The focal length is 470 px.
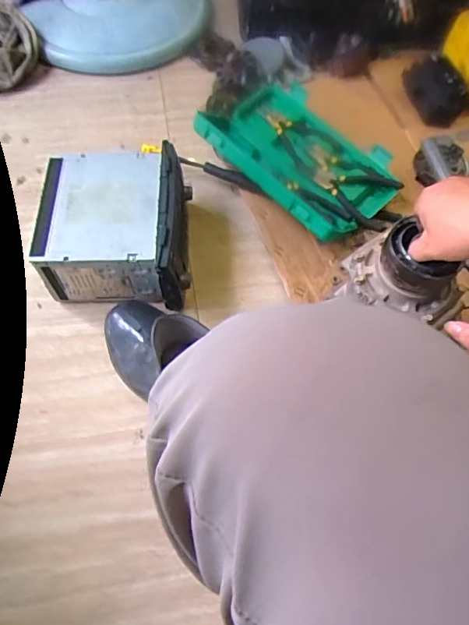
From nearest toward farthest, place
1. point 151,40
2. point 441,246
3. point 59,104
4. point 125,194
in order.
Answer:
point 441,246, point 125,194, point 59,104, point 151,40

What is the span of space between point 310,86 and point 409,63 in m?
0.194

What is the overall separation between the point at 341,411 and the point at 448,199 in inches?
15.90

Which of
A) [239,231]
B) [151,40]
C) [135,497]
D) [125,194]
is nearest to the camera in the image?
[135,497]

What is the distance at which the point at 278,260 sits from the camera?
723 mm

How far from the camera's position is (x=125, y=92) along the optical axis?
899 millimetres

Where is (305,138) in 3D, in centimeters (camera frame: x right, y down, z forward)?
(11.7, -28.9, 78.7)

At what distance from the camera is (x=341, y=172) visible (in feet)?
2.540

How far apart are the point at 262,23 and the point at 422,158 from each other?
1.535 feet

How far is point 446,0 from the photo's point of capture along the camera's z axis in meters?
1.048

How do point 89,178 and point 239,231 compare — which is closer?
point 89,178

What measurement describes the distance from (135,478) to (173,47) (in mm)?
825

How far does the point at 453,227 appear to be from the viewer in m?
0.440

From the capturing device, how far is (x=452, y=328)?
18.63 inches

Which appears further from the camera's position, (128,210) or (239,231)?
(239,231)

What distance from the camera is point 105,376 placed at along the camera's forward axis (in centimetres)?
63.6

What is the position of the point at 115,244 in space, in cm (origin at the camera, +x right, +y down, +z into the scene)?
(-15.1, -8.6, 60.1)

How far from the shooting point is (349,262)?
2.004 ft

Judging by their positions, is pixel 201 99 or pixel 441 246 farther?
pixel 201 99

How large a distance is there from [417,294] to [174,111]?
57.4 cm

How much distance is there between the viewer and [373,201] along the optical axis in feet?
2.523

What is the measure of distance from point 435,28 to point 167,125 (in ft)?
2.200

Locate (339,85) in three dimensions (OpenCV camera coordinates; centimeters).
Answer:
(20.7, -45.0, 93.8)
